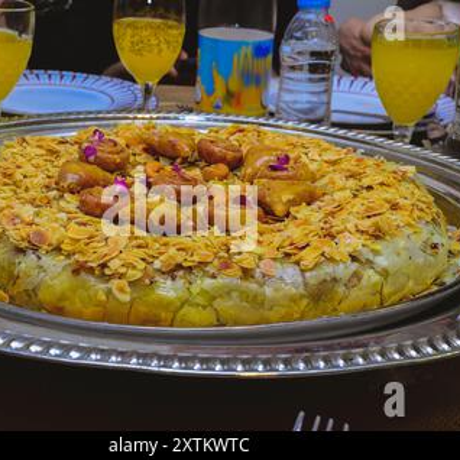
Input: Width of the glass of orange juice located at column 412, row 67 please. Give it in feet. Reply in plain English.
Output: The glass of orange juice located at column 412, row 67: about 0.3 feet.
Input: distance from camera to the moroccan pastilla pie in feet? Answer in a sentence.
Output: Its depth is about 2.9 feet.
Input: Find the distance between the moroccan pastilla pie located at column 197, row 272 and the blue patterned plate located at column 65, row 93. Give it in feet. Tell me briefly.
Output: About 1.9 feet, straight-line.
